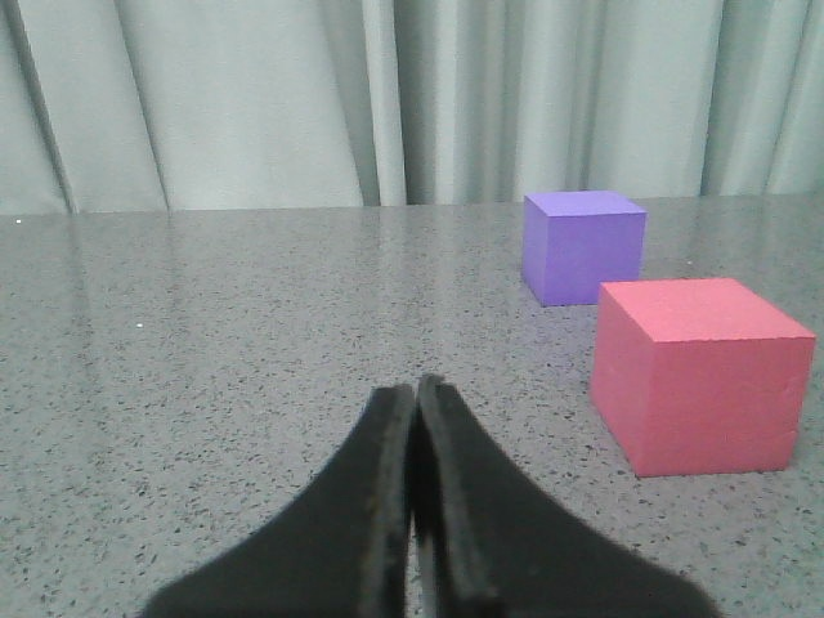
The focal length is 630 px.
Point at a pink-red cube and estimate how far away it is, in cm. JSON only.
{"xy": [702, 370], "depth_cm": 23.0}
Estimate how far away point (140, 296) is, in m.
0.430
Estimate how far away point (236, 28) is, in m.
0.585
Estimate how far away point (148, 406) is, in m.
0.301
